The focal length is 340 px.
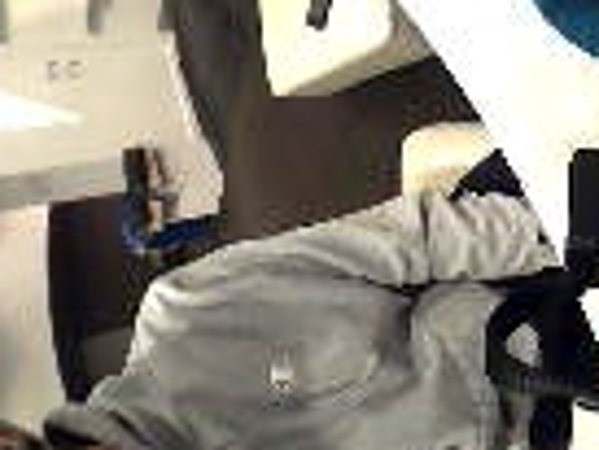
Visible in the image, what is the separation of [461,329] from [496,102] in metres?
0.27

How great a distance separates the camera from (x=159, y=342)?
14.36 inches

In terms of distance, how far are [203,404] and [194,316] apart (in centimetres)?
9.3

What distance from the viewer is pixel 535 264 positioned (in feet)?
1.13

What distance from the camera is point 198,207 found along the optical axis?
8.629 ft

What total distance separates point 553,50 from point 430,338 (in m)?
0.32

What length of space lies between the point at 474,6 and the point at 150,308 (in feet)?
1.45

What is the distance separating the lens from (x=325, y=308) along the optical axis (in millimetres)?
374

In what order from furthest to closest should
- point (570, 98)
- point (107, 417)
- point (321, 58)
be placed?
point (321, 58), point (107, 417), point (570, 98)

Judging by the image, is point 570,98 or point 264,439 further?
point 264,439

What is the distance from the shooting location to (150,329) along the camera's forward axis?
0.38m

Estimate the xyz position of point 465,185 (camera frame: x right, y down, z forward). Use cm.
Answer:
(26.1, -5.8, 49.0)

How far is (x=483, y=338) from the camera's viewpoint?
1.128 ft

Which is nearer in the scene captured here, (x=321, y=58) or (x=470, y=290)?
(x=470, y=290)

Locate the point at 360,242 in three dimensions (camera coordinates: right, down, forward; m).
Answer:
(0.071, 0.021, 0.396)

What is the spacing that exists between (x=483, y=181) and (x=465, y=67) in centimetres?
29.4

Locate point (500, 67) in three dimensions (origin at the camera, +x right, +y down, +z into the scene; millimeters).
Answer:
(138, -108, 191)

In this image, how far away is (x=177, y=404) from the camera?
0.33 m

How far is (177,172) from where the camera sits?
8.148ft

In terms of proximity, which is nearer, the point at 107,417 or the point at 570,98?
the point at 570,98

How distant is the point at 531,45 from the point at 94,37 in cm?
376.5

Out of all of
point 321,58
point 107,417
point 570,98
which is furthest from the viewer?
point 321,58

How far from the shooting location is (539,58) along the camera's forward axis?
0.544 feet
